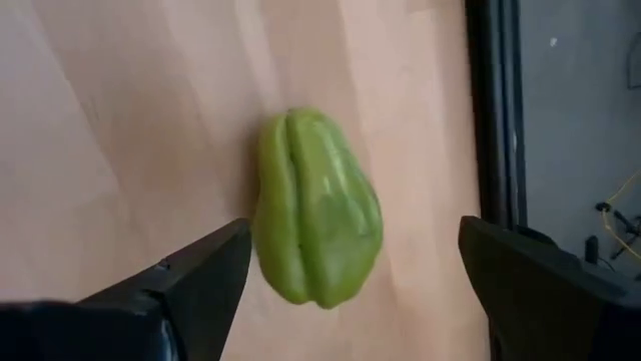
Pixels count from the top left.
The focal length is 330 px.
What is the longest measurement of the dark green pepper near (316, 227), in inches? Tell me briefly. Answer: At full length, the dark green pepper near (316, 227) measures close to 3.6 in.
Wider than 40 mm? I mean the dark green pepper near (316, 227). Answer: Yes
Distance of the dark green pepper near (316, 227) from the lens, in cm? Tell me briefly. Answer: Looking through the camera, the dark green pepper near (316, 227) is about 15.2 cm away.
